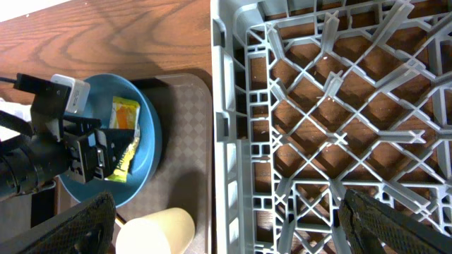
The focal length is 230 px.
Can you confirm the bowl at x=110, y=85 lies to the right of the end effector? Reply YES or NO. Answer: NO
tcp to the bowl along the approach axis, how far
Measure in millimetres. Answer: 279 mm
